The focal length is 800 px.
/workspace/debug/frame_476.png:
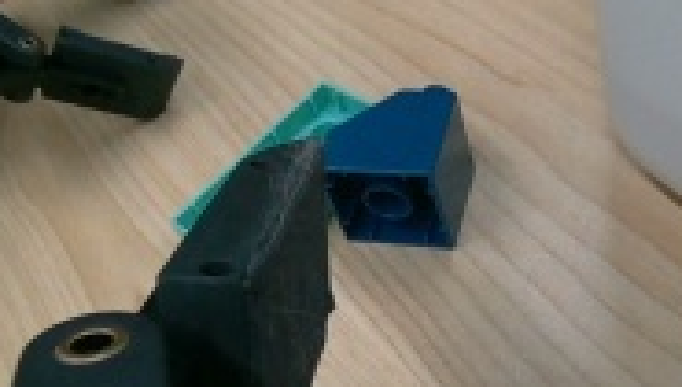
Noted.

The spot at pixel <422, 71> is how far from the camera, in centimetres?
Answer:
26.4
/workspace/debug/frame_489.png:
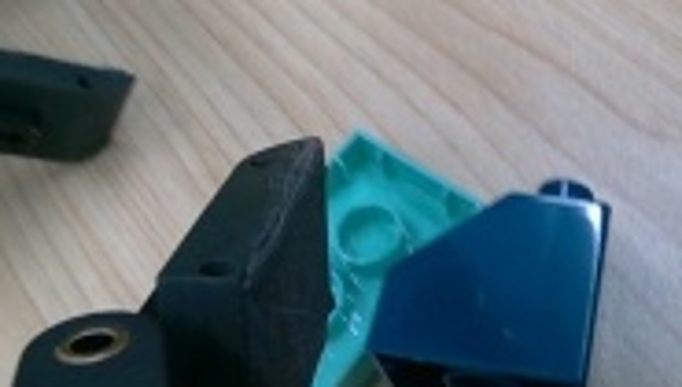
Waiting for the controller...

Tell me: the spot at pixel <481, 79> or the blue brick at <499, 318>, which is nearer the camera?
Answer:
blue brick at <499, 318>
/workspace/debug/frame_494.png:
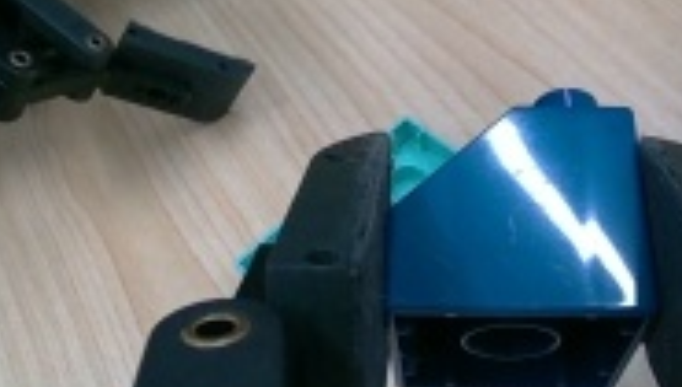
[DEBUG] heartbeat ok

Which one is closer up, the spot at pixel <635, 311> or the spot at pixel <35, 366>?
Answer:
spot at pixel <635, 311>
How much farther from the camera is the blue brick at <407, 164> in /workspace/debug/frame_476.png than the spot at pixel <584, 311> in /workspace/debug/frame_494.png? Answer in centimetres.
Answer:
10.3
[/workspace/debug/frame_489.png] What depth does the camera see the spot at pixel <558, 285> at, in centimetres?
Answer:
11.3
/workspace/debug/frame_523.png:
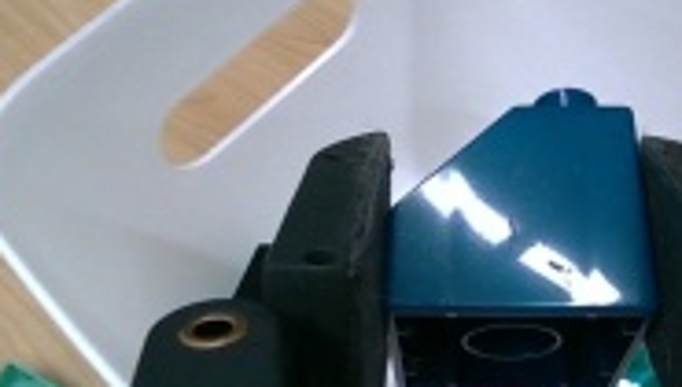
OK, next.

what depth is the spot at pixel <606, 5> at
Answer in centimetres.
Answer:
24.8
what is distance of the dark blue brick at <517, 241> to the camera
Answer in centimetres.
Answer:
9.6
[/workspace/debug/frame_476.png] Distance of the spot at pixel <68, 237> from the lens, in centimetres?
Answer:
26.1
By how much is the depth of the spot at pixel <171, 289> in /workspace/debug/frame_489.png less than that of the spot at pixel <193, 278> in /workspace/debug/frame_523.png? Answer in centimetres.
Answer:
19.9
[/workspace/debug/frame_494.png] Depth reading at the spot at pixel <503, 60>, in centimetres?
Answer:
25.3
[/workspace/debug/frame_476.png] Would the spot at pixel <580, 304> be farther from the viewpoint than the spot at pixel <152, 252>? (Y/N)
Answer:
N
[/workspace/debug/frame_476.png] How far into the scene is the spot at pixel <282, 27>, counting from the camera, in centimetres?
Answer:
30.2
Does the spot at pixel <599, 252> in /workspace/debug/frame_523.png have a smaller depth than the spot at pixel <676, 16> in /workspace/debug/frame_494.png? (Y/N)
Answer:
Y
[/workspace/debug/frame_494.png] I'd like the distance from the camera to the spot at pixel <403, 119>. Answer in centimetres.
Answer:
22.8
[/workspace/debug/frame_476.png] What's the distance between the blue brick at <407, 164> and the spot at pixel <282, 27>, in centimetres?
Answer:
12.5
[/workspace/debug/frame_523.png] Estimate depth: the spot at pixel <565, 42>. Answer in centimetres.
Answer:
27.4
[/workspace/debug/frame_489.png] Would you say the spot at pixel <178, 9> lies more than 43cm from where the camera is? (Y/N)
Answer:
N
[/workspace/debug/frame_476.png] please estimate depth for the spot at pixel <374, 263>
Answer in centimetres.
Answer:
21.9
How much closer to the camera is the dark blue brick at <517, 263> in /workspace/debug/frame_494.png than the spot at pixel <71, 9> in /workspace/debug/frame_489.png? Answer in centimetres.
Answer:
12.8
